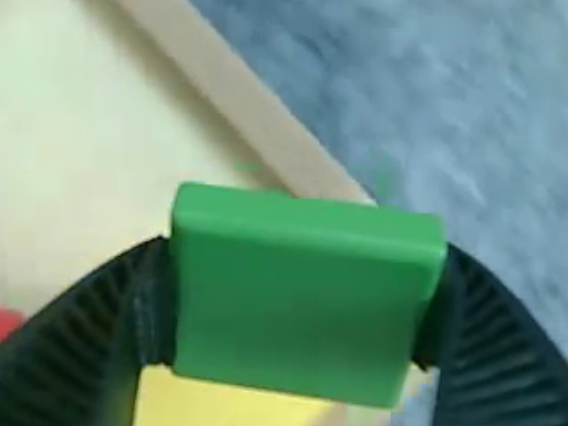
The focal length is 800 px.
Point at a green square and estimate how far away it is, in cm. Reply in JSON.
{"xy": [302, 291], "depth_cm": 10.8}
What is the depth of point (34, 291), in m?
0.151
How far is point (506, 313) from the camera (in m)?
0.103
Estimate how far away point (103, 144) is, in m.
0.153
